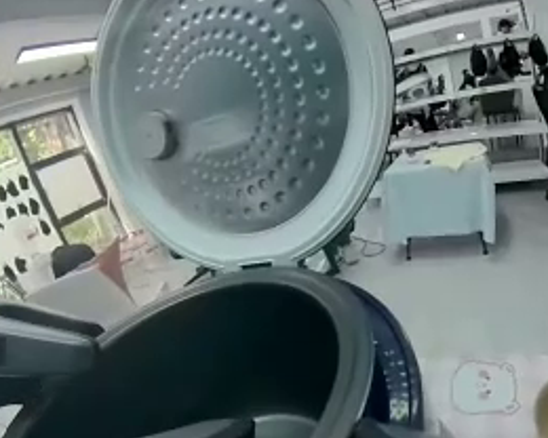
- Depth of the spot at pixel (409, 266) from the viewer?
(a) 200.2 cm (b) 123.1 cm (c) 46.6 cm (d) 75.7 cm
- a
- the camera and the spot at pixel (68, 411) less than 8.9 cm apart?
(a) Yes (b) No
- b
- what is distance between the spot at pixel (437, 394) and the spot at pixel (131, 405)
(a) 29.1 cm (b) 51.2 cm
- a
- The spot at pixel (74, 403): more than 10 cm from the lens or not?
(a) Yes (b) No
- a
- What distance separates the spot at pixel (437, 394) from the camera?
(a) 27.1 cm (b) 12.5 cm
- a
